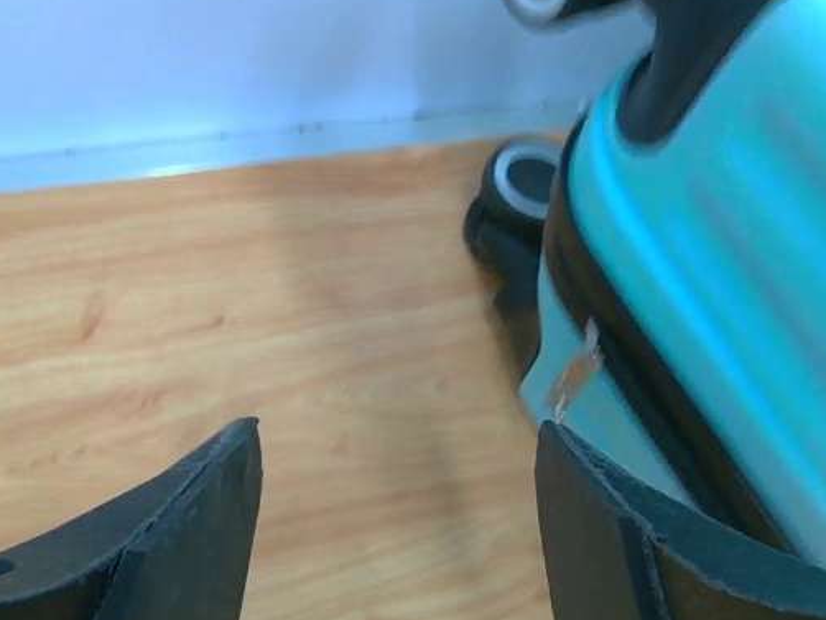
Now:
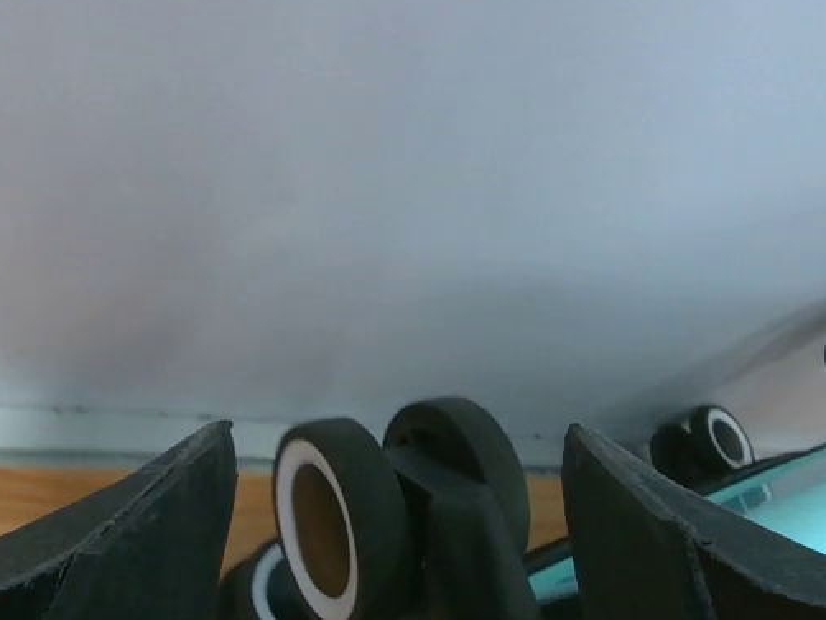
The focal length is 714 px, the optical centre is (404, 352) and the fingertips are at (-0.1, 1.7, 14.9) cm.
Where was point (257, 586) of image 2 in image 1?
[499, 174]
